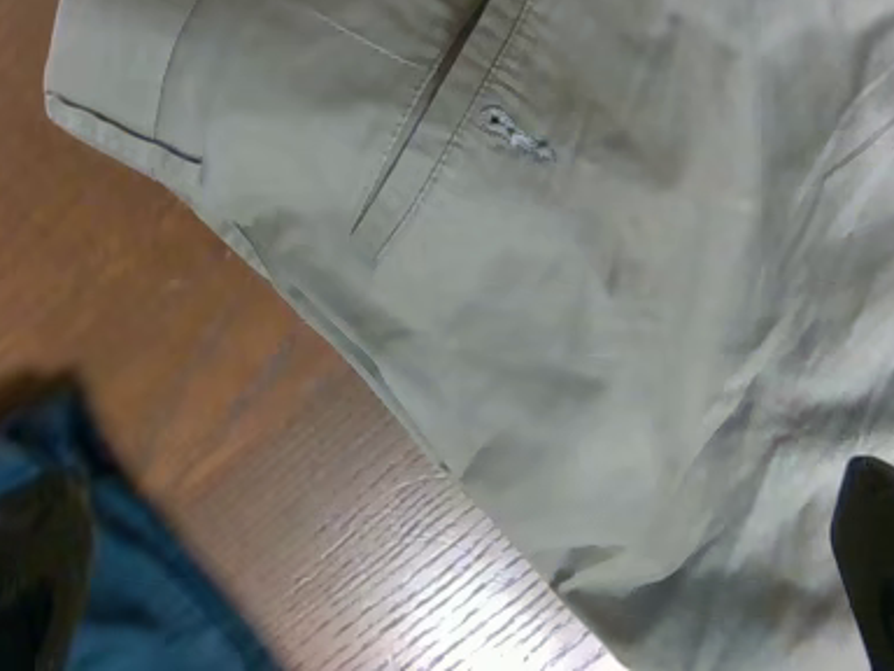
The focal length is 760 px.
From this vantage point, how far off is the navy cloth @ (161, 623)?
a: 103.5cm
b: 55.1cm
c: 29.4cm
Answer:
c
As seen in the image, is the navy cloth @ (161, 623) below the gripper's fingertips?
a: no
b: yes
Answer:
b
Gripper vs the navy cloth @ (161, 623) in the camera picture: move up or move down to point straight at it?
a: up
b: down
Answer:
b
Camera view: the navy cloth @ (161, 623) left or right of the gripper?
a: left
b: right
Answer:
a
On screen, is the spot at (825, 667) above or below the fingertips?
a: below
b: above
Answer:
a
